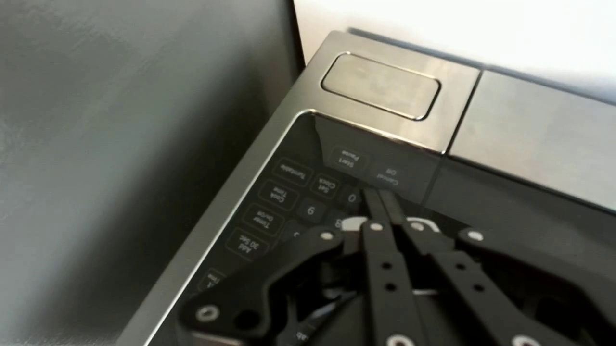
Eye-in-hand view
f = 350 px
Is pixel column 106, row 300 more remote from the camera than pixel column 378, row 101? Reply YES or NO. YES
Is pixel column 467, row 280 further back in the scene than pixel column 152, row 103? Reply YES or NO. NO
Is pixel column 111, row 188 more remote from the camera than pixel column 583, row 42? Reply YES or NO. YES
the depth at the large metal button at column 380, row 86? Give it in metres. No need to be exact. 0.20
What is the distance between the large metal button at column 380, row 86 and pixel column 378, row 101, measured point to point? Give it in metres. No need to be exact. 0.01
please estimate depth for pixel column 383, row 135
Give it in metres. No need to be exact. 0.19
